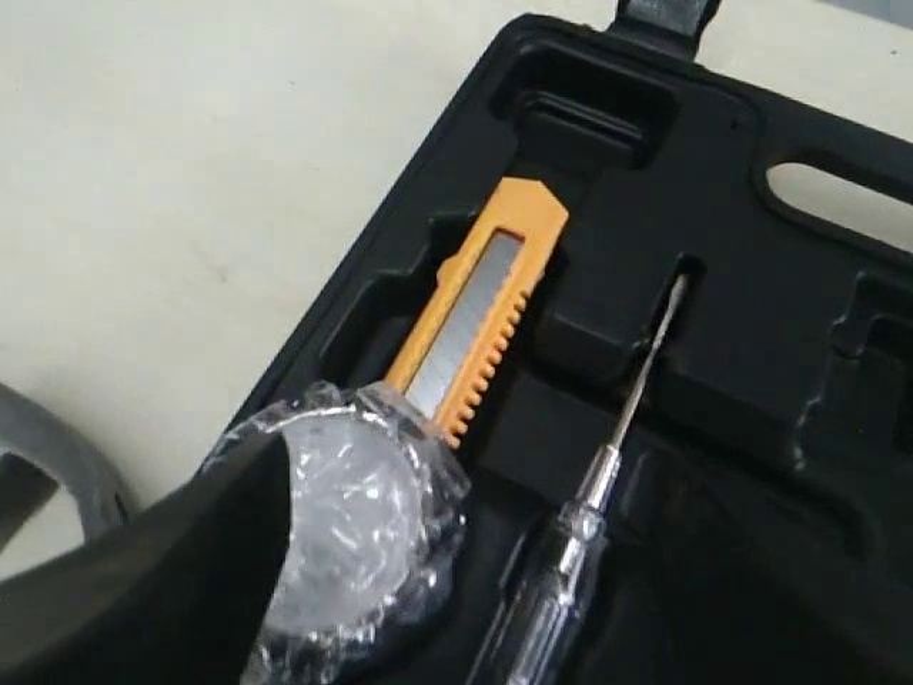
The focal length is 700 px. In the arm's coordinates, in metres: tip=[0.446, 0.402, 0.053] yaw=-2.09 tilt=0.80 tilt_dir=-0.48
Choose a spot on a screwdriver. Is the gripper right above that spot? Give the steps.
Screwdriver: at (537, 624)
Going straight down, the gripper lands at: (463, 549)
Error right in the picture ≈ 0.016 m
Error up in the picture ≈ -0.015 m
Picture right, in the arm's axes = (cos(yaw), sin(yaw)) = (cos(-2.09), sin(-2.09)) = (-0.496, -0.868)
Picture up, in the arm's axes = (-sin(yaw), cos(yaw)) = (0.868, -0.496)
Move = error right · picture right + error up · picture up = 0.016 · (-0.496, -0.868) + (-0.015) · (0.868, -0.496) = (-0.021, -0.006) m
New position = tip + move = (0.446, 0.402) + (-0.021, -0.006) = (0.425, 0.396) m
Length of the move = √((-0.021)² + (-0.006)²) = 0.022 m
Lined up (within 0.02 m)? 0.022 ≥ 0.02, so no
